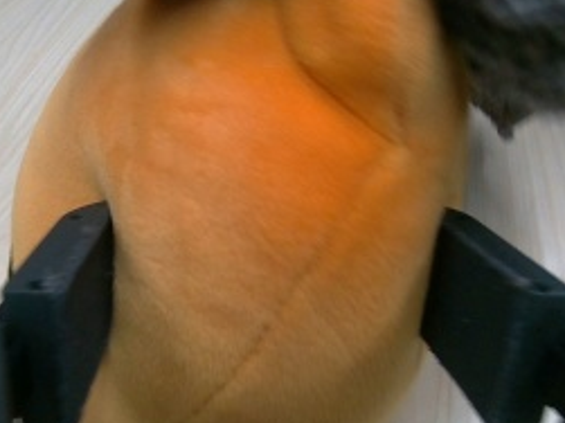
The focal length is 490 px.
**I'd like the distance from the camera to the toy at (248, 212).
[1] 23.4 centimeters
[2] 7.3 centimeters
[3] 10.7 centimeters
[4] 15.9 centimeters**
2

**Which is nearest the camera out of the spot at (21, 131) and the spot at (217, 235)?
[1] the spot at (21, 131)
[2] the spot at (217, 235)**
2

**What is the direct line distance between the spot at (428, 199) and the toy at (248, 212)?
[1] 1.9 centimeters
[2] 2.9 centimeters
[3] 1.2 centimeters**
2

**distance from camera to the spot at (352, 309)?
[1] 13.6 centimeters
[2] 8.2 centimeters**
2

